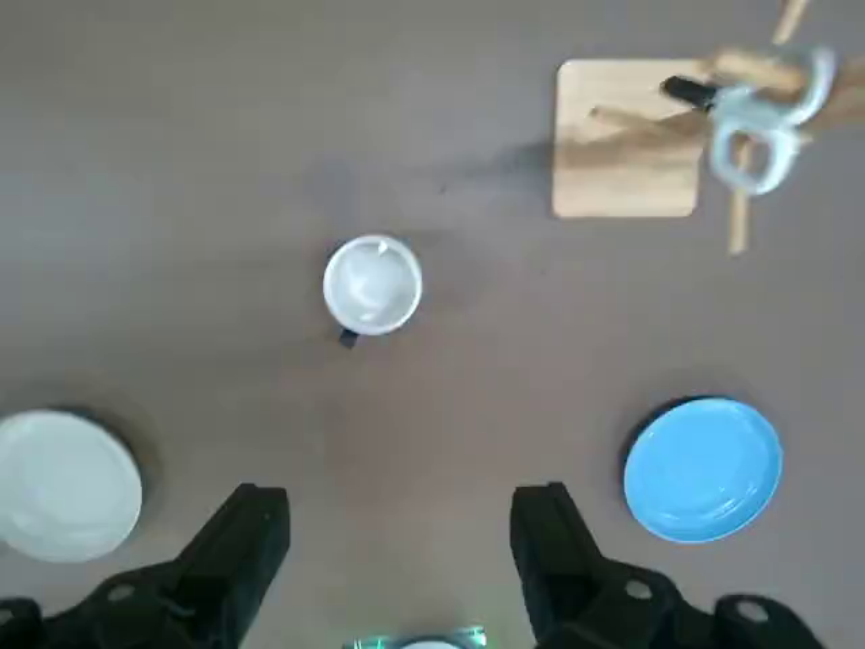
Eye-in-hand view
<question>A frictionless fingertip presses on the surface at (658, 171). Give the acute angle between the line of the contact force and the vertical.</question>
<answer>2 deg</answer>
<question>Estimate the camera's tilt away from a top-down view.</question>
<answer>14 deg</answer>
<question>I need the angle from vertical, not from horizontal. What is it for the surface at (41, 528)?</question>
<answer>81 deg</answer>
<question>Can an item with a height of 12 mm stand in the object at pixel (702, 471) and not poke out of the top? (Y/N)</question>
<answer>Y</answer>
